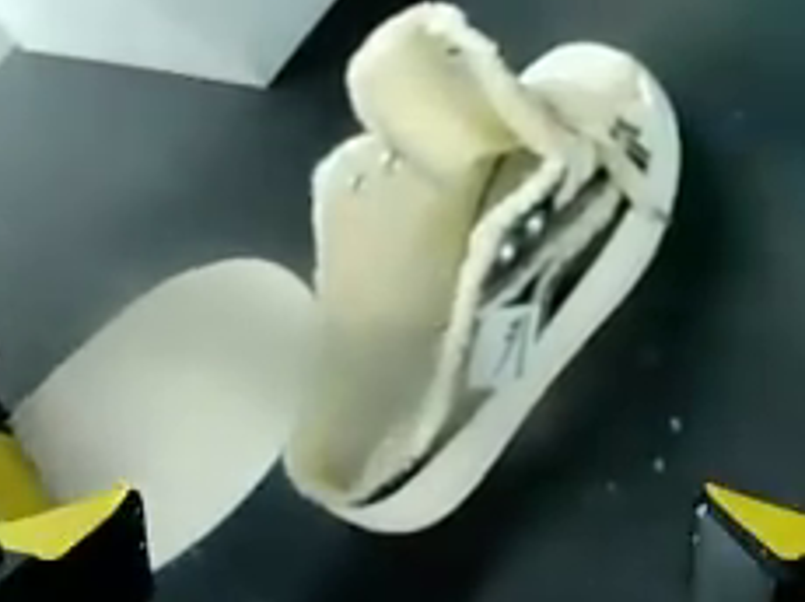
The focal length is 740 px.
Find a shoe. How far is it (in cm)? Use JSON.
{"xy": [495, 215], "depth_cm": 25.9}
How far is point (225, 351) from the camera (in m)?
0.262
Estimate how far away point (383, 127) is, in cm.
29.8
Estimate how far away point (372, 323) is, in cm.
30.4
